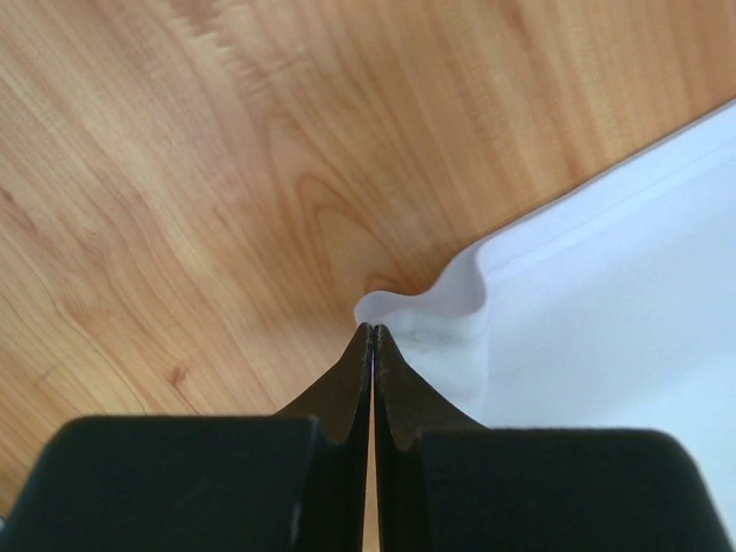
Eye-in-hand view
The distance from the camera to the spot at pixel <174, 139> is 136 millimetres.
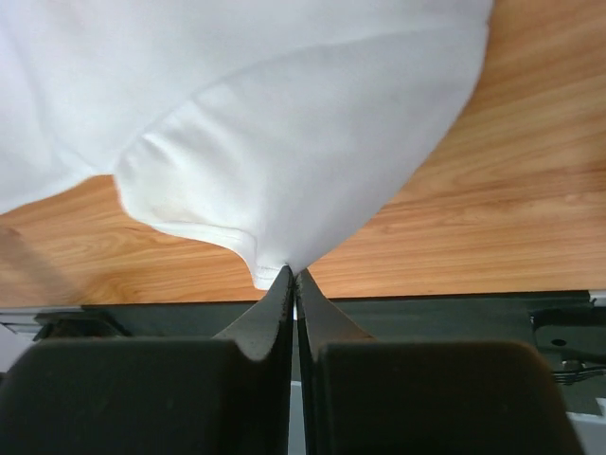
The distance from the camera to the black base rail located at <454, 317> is 212 millimetres.
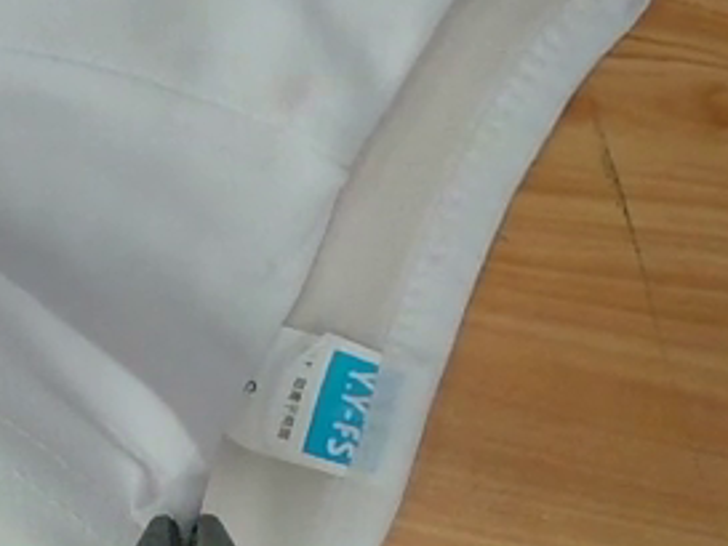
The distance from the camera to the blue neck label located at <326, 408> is 193 millimetres.
